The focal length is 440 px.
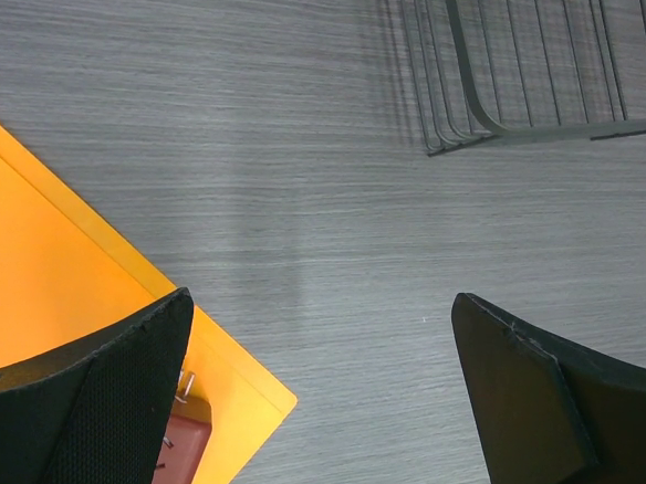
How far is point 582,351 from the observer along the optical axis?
90 millimetres

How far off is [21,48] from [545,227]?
0.42 m

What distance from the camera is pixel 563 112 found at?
15.50 inches

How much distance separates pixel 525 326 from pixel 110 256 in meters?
0.26

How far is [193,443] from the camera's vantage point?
9.38 inches

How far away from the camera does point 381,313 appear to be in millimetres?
333

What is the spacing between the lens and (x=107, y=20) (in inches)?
11.84

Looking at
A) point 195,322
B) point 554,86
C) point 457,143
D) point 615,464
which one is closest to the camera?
point 615,464

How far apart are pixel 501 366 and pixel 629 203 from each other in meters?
0.40

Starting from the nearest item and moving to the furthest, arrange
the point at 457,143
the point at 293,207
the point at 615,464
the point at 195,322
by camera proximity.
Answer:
the point at 615,464
the point at 195,322
the point at 293,207
the point at 457,143

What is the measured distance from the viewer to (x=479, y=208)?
0.36 m

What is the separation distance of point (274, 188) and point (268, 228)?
0.03 meters

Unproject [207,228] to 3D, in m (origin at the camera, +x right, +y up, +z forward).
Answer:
(-0.080, 0.010, 0.306)

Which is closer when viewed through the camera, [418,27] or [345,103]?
[345,103]

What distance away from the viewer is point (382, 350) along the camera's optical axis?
13.00 inches

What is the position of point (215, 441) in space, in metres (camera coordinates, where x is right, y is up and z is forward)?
(-0.073, -0.135, 0.293)

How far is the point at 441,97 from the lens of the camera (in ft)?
1.19

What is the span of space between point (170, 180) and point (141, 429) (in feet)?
0.73

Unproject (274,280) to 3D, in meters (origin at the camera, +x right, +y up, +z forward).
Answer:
(-0.034, -0.028, 0.314)

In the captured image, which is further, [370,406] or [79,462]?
[370,406]

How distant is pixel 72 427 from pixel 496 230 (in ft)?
1.14

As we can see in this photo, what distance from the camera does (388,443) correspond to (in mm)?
326

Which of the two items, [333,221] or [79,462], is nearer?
[79,462]
